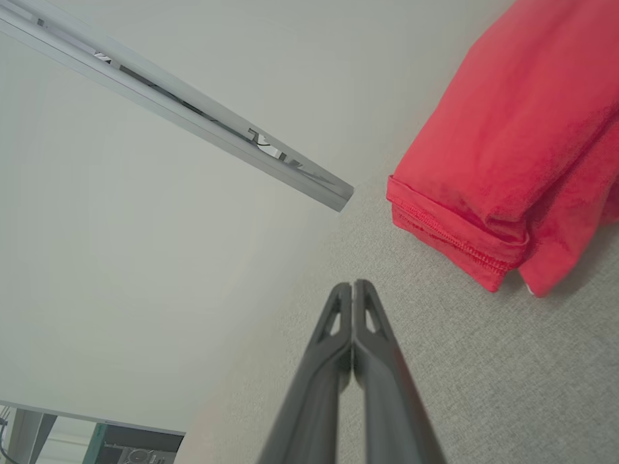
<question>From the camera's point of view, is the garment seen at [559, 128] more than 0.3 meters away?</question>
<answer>no</answer>
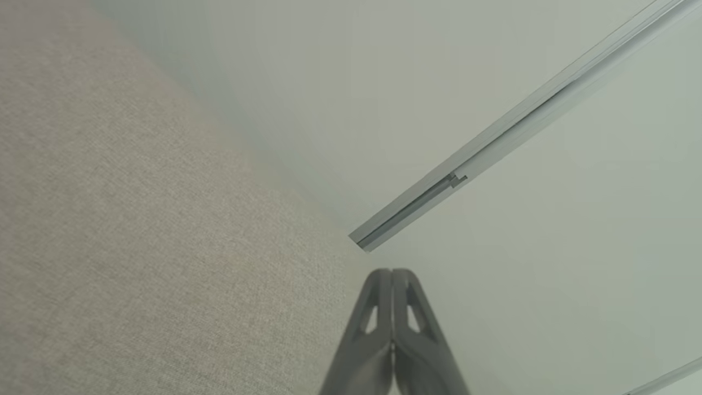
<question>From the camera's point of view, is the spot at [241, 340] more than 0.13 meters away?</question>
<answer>yes</answer>
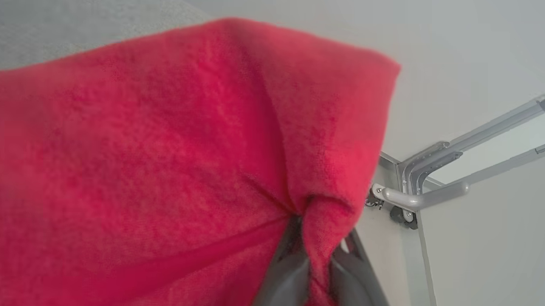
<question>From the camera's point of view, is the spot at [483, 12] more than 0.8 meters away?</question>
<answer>no</answer>
